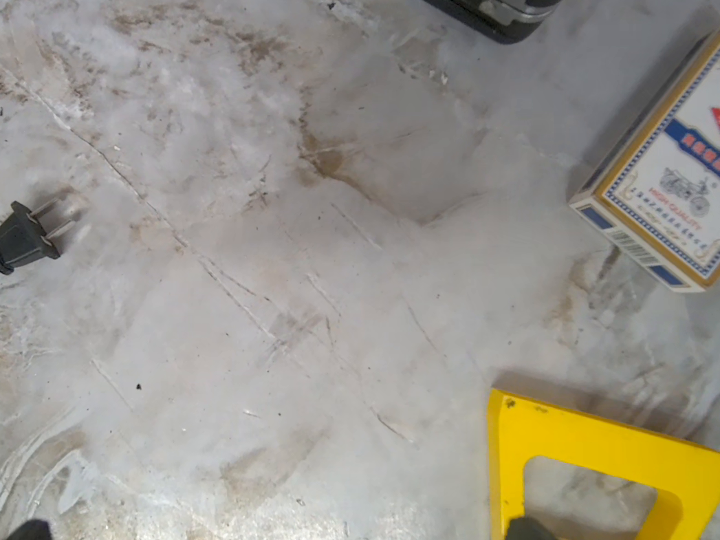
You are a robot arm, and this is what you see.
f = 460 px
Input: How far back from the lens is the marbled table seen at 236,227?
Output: about 215 mm
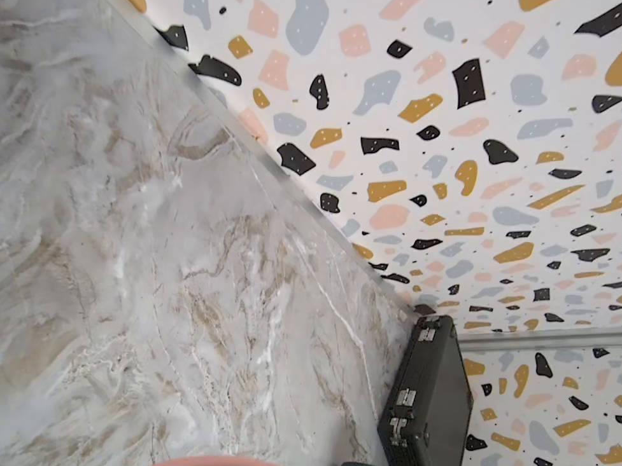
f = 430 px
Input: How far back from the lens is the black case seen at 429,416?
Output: about 652 mm
